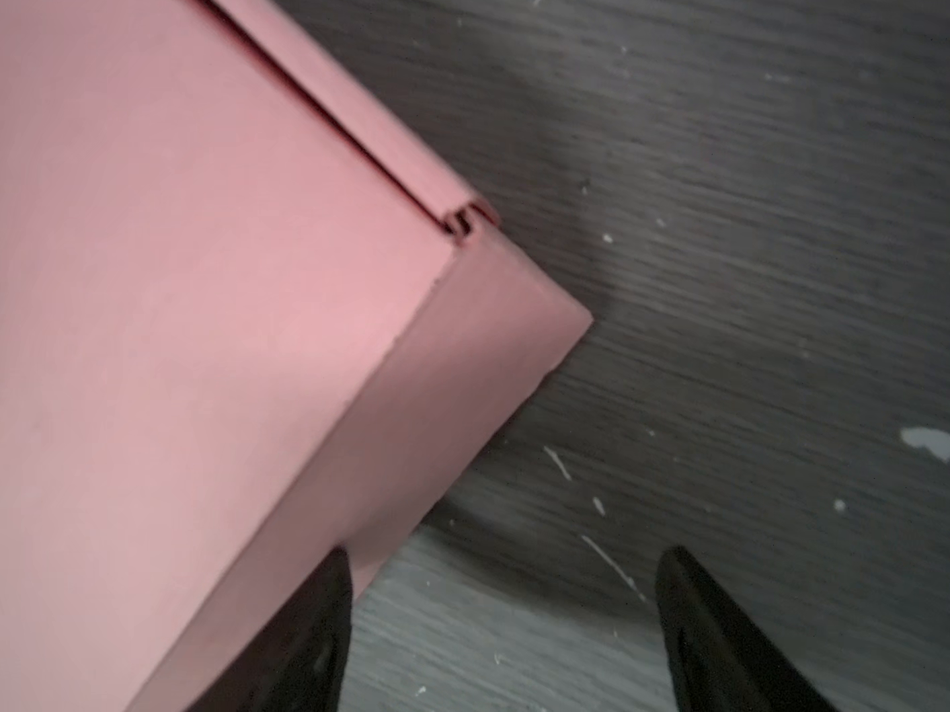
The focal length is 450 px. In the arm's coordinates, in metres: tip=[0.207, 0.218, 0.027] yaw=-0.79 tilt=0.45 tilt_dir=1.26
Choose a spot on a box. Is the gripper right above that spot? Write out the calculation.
Box: at (171, 255)
Going straight down, the gripper lands at: (518, 526)
Offset right in the picture: about -0.047 m
Offset up in the picture: about 0.061 m
Picture right, in the arm's axes = (cos(yaw), sin(yaw)) = (cos(-0.79), sin(-0.79)) = (0.704, -0.710)
Picture up, in the arm's axes = (-sin(yaw), cos(yaw)) = (0.710, 0.704)
Move = offset right * picture right + offset up * picture up = -0.047 * (0.704, -0.710) + 0.061 * (0.710, 0.704) = (0.010, 0.076) m
Goal = tip + move = (0.207, 0.218) + (0.010, 0.076) = (0.217, 0.294) m
Length of the move = sqrt(0.010^2 + 0.076^2) = 0.077 m
Lined up (within 0.02 m)? 0.077 >= 0.02, so no
